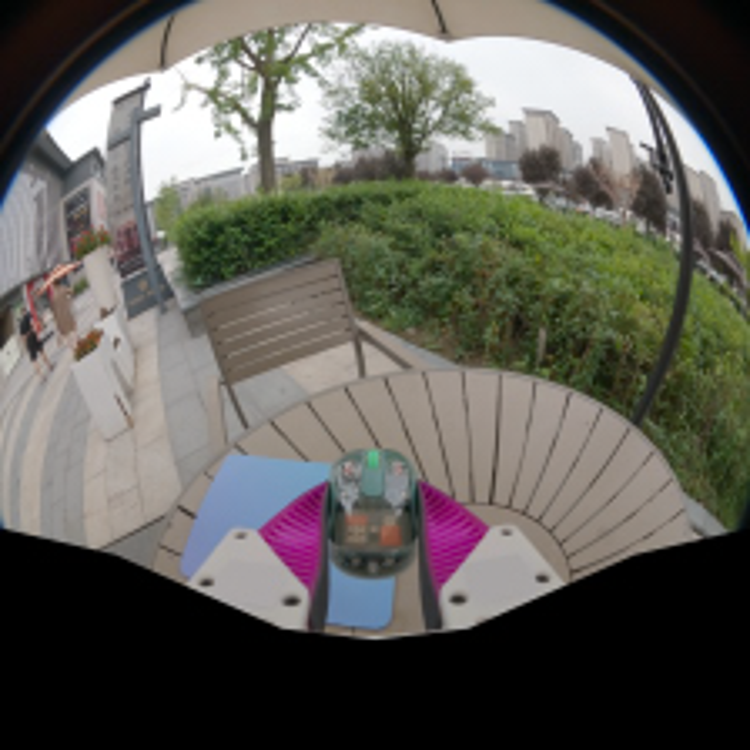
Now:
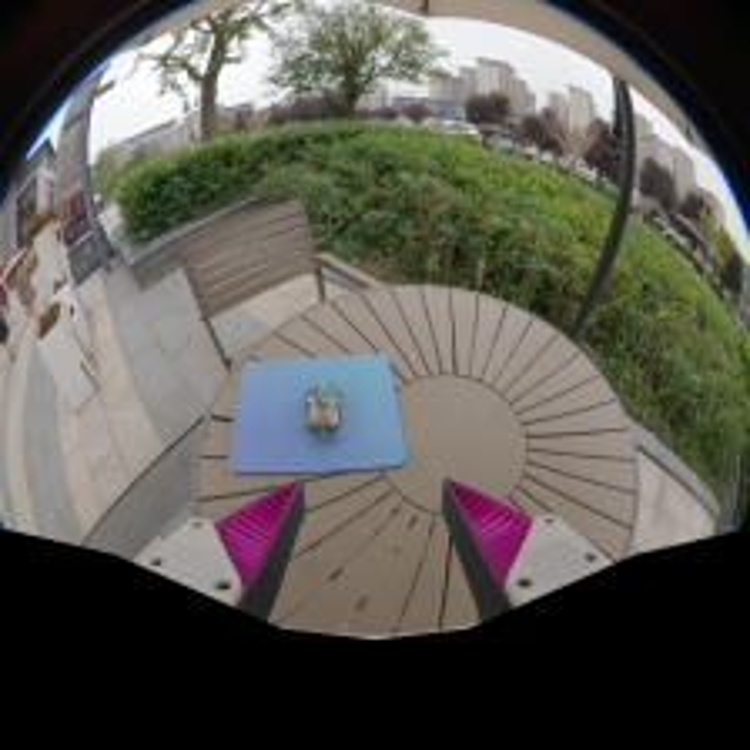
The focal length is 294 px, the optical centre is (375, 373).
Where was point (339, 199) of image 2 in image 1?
[396, 263]
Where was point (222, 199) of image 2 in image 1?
[280, 256]
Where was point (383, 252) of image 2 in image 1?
[440, 322]
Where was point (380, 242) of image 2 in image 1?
[437, 311]
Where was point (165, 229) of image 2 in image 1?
[220, 279]
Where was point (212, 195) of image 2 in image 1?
[269, 251]
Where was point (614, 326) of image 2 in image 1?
[676, 393]
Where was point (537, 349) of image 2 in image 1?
[604, 457]
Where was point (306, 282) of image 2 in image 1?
[358, 351]
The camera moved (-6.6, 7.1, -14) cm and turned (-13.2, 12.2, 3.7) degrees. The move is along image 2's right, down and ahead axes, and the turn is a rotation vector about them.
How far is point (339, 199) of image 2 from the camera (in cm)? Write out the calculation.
Same point in image 1: (396, 263)
Lens distortion: too large to triangulate
Depth ~ 209.7 cm
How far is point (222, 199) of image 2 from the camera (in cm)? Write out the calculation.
Same point in image 1: (280, 256)
Lens distortion: too large to triangulate
Depth ~ 250.5 cm
